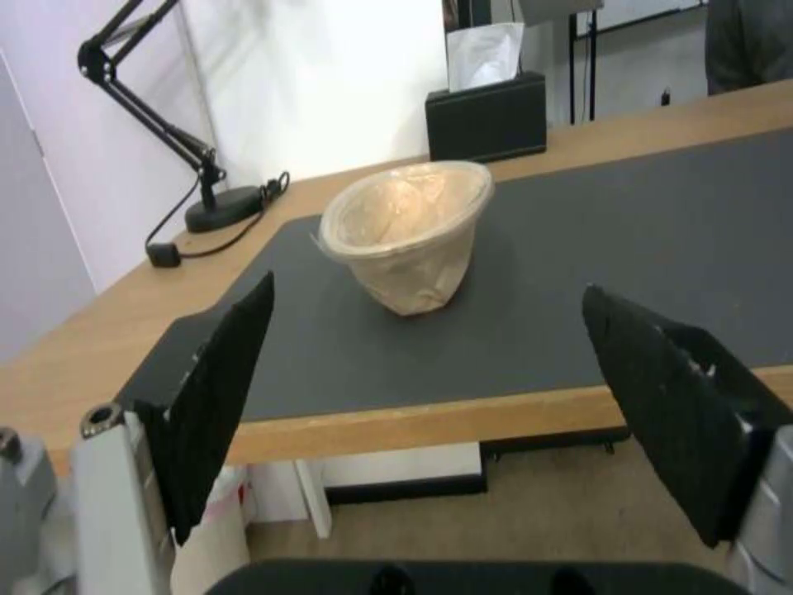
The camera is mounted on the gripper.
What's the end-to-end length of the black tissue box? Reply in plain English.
The actual length of the black tissue box is close to 19cm.
